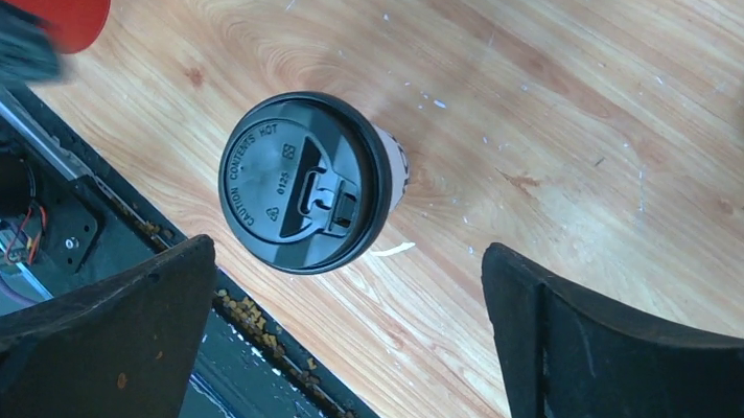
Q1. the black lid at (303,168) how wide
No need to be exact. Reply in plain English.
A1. The black lid at (303,168) has a width of 3 inches.

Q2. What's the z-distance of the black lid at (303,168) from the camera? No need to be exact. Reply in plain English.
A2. Along the camera's viewing axis, the black lid at (303,168) is 8 inches out.

